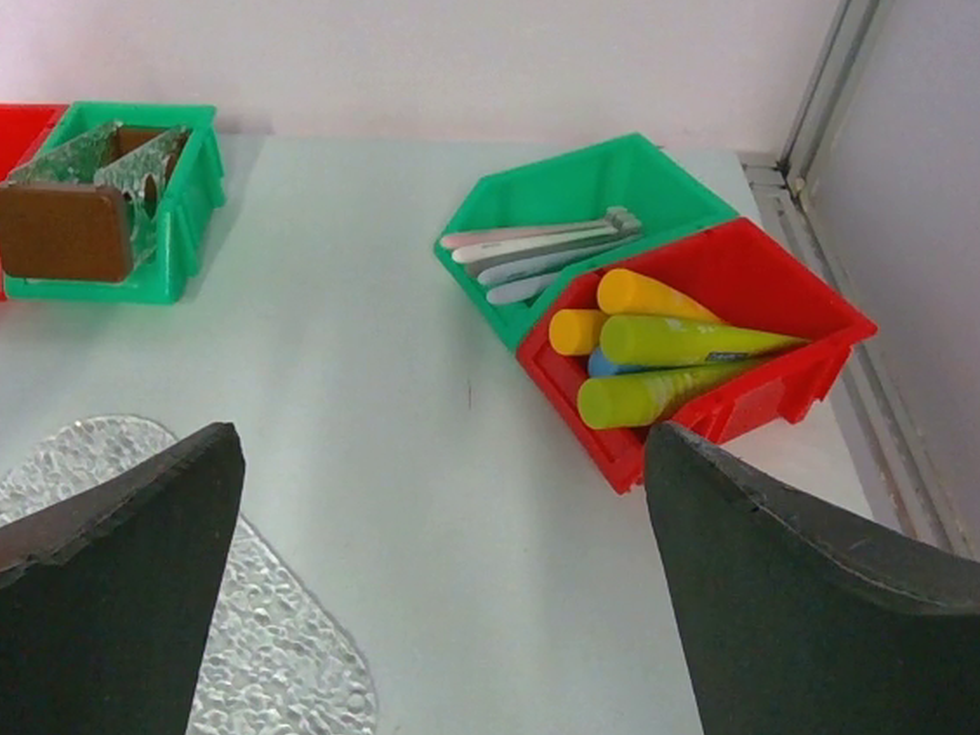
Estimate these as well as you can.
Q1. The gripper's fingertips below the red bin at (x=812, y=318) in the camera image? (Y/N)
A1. Y.

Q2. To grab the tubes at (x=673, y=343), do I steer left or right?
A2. Looks like right.

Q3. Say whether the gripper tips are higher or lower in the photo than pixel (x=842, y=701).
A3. In the photo, the gripper tips appear higher than pixel (x=842, y=701).

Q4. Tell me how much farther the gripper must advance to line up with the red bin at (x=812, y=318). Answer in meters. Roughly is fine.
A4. Still 0.23 m.

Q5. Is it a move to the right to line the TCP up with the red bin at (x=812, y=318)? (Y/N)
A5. Y

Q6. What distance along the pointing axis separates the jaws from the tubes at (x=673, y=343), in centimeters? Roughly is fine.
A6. Roughly 19 cm.

